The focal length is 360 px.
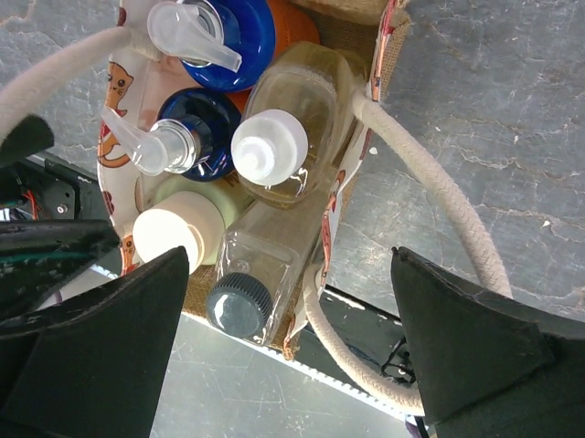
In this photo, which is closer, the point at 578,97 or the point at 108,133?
the point at 108,133

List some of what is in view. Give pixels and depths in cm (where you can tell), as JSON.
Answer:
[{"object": "beige white-capped bottle", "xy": [168, 238], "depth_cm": 21.3}, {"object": "slim amber bottle", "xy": [292, 109], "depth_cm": 16.7}, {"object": "clear squarish dark-capped bottle", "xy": [239, 307]}]

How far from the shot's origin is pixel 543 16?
247 millimetres

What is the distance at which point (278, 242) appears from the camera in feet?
0.640

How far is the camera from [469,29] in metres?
0.261

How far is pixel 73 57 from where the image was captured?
0.141 metres

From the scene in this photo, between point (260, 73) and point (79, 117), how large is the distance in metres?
0.301

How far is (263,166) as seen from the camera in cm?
14.7

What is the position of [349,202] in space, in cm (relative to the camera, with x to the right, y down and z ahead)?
(5.4, -1.7, 33.9)

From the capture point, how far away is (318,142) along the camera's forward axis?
17.5cm

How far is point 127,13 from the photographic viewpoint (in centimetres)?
17.5

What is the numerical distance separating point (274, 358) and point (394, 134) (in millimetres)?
369

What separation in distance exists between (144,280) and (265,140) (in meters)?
0.072

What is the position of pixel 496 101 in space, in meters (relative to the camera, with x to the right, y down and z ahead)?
(0.159, -0.092, 0.275)

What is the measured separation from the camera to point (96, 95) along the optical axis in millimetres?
369

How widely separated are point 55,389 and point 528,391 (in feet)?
0.290

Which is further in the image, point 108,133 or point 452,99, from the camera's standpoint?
point 452,99

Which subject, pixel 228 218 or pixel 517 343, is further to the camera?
pixel 228 218
